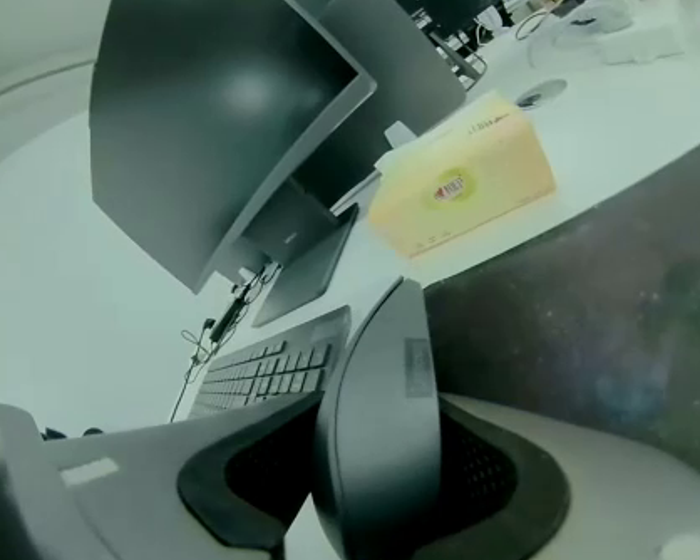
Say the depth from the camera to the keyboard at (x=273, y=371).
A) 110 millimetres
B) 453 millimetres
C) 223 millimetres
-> C)
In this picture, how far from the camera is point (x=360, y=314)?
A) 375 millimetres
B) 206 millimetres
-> B)
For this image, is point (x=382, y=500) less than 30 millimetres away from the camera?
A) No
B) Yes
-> A)
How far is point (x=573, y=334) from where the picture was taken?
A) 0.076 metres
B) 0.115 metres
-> A)
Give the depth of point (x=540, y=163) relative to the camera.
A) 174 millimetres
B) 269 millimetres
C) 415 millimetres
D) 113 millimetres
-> D)
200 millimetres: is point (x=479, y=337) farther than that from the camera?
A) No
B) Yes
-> A)
